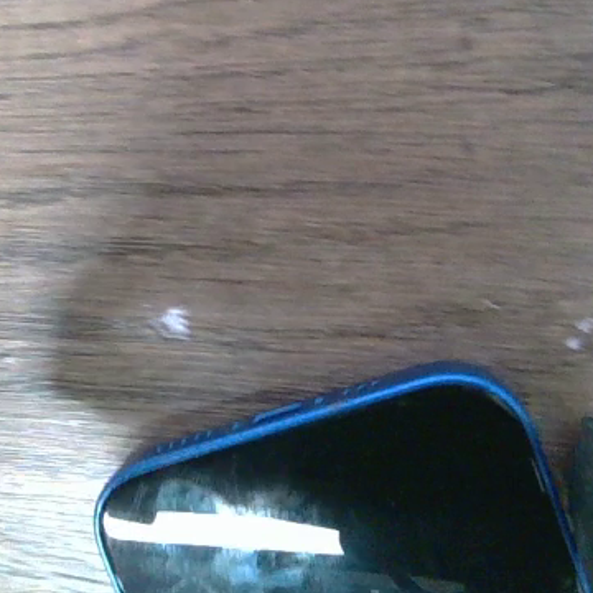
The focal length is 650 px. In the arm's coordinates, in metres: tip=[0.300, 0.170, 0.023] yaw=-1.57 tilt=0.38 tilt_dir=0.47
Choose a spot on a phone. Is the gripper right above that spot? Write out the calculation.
Phone: pixel (391, 498)
Going straight down, the gripper lands at: (275, 444)
Offset right in the picture: about 0.018 m
Offset up in the picture: about -0.007 m
Picture right, in the arm's axes = (cos(yaw), sin(yaw)) = (cos(-1.57), sin(-1.57)) = (0.001, -1.000)
Picture up, in the arm's axes = (-sin(yaw), cos(yaw)) = (1.000, 0.001)
Move = offset right * picture right + offset up * picture up = 0.018 * (0.001, -1.000) + (-0.007) * (1.000, 0.001) = (-0.007, -0.018) m
Goal = tip + move = (0.300, 0.170) + (-0.007, -0.018) = (0.293, 0.152) m
Distance to move = sqrt((-0.007)^2 + (-0.018)^2) = 0.019 m
Lined up (within 0.02 m)? 0.019 < 0.02, so yes
